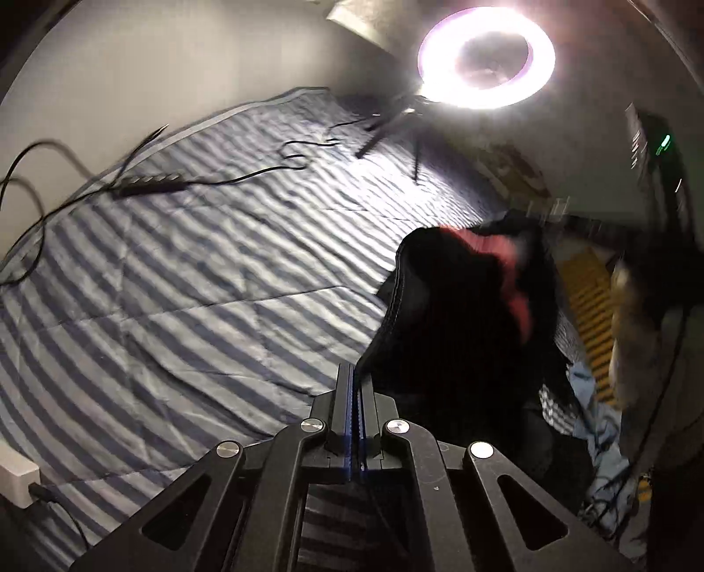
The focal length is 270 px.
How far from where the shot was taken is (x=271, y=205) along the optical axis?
270 millimetres

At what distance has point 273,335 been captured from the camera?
0.669 ft

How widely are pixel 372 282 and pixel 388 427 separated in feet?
0.750

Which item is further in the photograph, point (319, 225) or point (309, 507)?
point (319, 225)

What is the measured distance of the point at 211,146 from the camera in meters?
0.260

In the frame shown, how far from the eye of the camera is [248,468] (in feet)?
0.199

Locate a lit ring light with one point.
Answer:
(486, 55)

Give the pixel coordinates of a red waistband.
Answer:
[497, 251]

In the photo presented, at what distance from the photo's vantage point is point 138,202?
18.0 cm

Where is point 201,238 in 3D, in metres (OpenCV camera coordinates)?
(-0.132, -0.054, 0.206)

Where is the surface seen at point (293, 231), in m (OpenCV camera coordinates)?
(-0.063, -0.071, 0.269)

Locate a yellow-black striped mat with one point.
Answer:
(590, 308)

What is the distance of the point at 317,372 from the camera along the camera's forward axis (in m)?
0.209

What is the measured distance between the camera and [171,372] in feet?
0.478

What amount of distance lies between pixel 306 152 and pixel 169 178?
213 millimetres

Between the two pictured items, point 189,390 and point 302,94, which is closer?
point 189,390

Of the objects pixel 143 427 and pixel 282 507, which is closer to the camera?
pixel 282 507

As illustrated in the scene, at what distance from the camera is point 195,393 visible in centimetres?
14.9

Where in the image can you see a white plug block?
(16, 479)

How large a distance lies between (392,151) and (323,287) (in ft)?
1.491

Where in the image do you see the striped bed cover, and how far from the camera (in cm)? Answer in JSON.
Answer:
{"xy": [175, 286], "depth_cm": 17.4}

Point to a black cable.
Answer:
[213,182]

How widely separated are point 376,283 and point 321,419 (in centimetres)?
22.6
